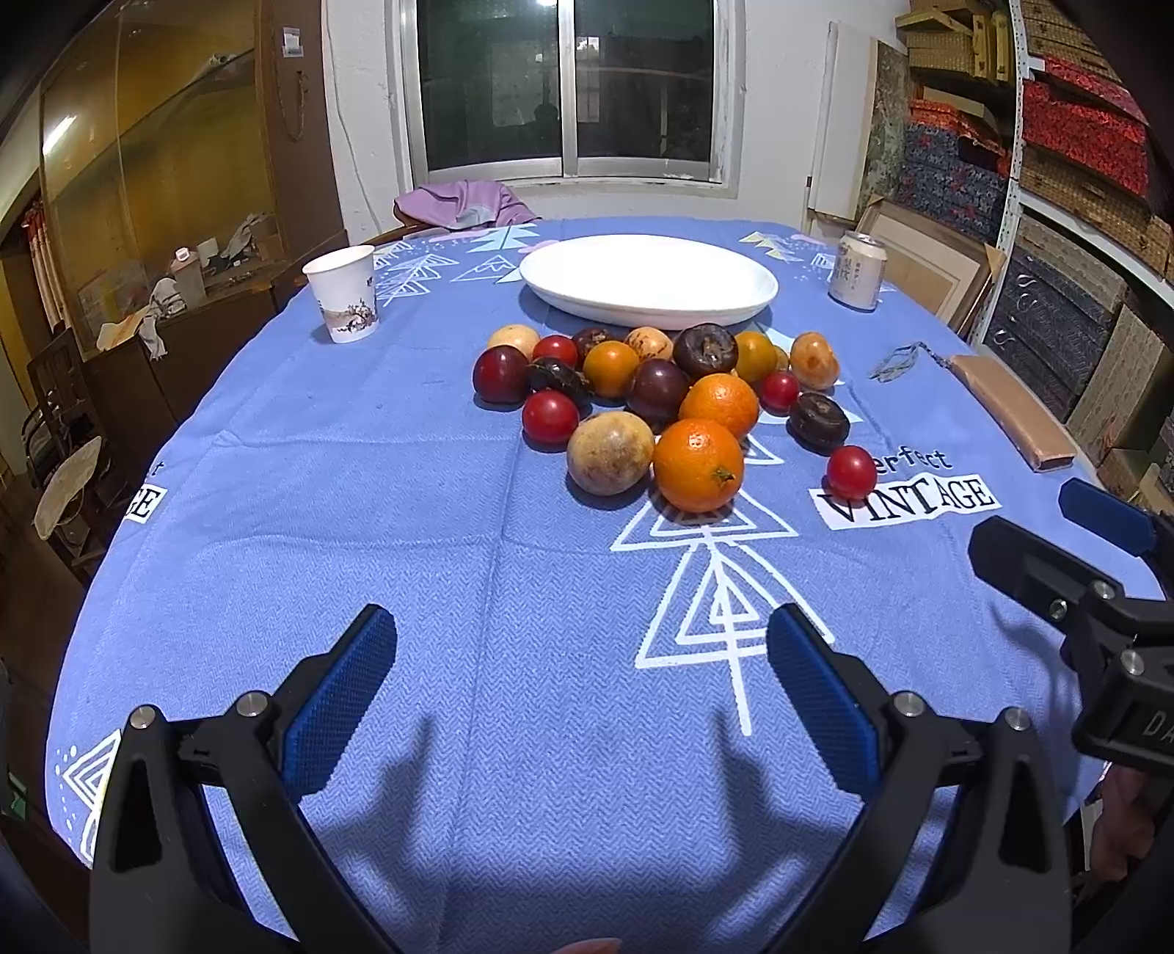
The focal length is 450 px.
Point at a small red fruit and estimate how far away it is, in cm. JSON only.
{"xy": [548, 412], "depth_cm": 25.2}
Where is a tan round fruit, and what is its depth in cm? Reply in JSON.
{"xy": [609, 452], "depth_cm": 21.3}
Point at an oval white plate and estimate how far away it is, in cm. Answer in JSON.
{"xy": [617, 279], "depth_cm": 44.8}
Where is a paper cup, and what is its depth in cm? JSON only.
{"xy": [340, 276], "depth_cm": 33.5}
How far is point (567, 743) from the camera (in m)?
0.14
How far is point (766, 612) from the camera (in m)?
0.17
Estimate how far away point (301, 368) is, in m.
0.34
